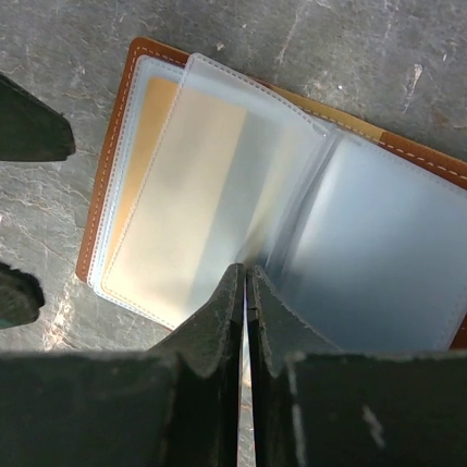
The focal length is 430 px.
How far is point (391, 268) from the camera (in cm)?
12.8
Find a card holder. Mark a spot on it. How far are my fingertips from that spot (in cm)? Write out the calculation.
Where the fingertips would meet: at (244, 275), depth ≈ 14.9 cm
Card holder: at (379, 249), depth ≈ 12.8 cm
Forward = object depth - fingertip depth = 12.8 - 14.9 = -2.1 cm
Right of the fingertips ≈ 4.1 cm
Down from the fingertips ≈ -1.0 cm
Total distance = √(forward² + right² + down²) = √((-2.1)² + 4.1² + (-1.0)²) = 4.7 cm
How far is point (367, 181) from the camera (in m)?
0.127
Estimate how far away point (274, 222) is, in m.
0.141
